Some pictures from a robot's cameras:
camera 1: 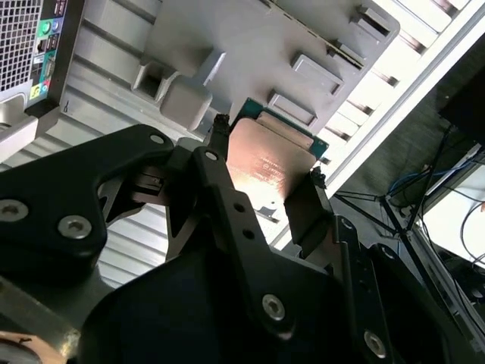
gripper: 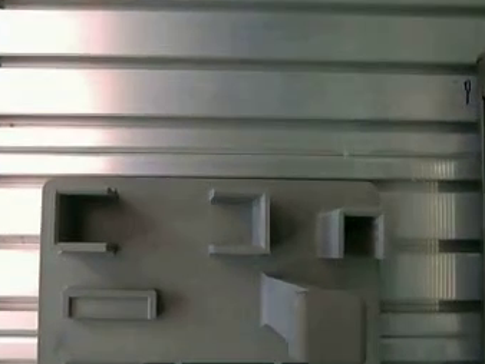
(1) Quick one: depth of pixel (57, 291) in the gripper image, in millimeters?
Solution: 349
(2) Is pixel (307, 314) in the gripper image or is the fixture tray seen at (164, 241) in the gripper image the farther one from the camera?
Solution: fixture tray seen at (164, 241) in the gripper image
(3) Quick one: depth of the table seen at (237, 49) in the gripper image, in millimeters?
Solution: 386
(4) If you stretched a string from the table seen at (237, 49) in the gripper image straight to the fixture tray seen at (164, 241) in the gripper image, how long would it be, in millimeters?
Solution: 137
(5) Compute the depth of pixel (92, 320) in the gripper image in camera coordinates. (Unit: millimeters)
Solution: 348
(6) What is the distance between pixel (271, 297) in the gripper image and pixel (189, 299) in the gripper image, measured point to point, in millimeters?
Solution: 55
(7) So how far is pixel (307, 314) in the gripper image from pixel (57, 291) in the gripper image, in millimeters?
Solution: 189
